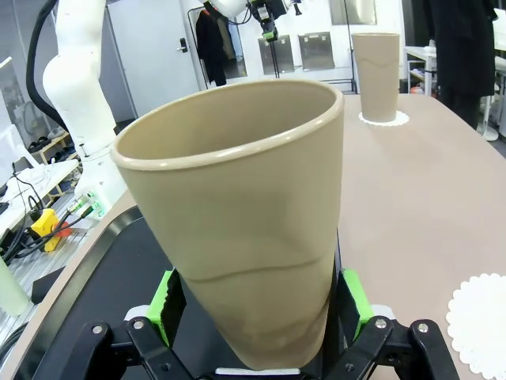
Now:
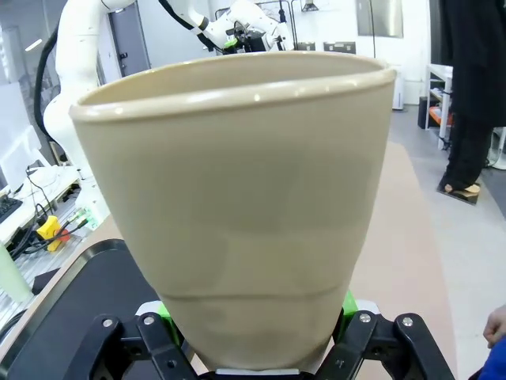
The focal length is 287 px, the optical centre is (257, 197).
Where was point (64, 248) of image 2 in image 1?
[65, 246]
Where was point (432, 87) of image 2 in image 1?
[411, 68]
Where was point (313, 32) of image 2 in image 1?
[287, 24]
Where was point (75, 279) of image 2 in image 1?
[105, 257]
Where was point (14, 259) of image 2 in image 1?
[7, 265]
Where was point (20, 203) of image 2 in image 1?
[7, 205]
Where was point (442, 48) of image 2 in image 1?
[416, 30]
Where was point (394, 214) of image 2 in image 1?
[462, 143]
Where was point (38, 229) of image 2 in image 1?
[32, 225]
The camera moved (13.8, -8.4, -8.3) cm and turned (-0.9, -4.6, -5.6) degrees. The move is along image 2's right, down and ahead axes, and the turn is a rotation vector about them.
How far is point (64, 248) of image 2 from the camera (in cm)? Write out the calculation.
Same point in image 1: (65, 246)
Lens distortion: too large to triangulate
Depth ≈ 69.4 cm
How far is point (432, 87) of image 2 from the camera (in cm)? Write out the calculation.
Same point in image 1: (411, 68)
Lens distortion: too large to triangulate
Depth ≈ 250.3 cm
